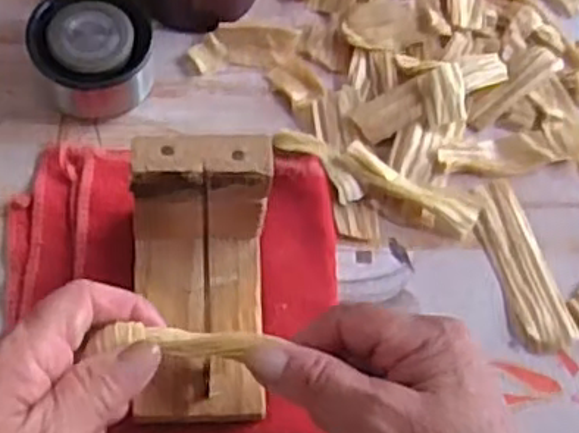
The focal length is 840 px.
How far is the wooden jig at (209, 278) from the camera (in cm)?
37.9
